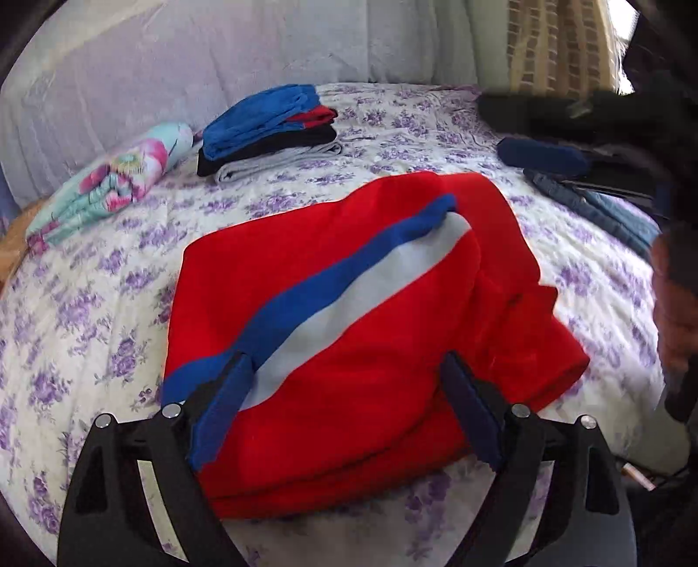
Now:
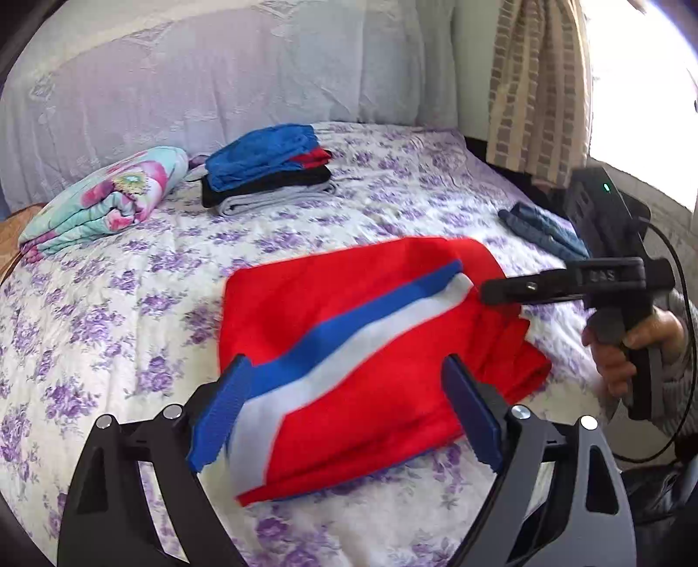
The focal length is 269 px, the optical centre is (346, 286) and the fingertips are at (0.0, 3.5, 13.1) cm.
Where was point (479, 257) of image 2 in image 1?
[484, 196]
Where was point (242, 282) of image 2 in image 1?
[198, 251]
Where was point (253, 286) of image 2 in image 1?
[209, 254]
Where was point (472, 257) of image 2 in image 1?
[472, 195]
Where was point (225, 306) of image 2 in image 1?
[180, 279]
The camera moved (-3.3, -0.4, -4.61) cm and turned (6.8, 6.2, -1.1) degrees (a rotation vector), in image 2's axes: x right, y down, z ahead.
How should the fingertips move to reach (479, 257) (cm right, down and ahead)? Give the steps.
Same point in image 1: (484, 196)
Lens distortion: too large to triangulate
Estimated depth ≈ 18.7 cm
Right of the camera ≈ 10.2 cm
Down from the camera ≈ -2.3 cm
Offset = (right, down, depth) - fingertips = (10.2, -2.3, 18.7) - (0.0, 3.5, 13.1) = (10.2, -5.8, 5.6) cm
Would the fingertips close on that exact spot? no
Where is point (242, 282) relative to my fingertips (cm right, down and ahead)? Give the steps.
Same point in image 1: (198, 251)
Lens distortion: too large to triangulate
Estimated depth ≈ 19.7 cm
Right of the camera ≈ -8.0 cm
Down from the camera ≈ -0.3 cm
Offset = (right, down, depth) - fingertips = (-8.0, -0.3, 19.7) - (0.0, 3.5, 13.1) = (-8.0, -3.8, 6.6) cm
Would the fingertips close on that exact spot? no
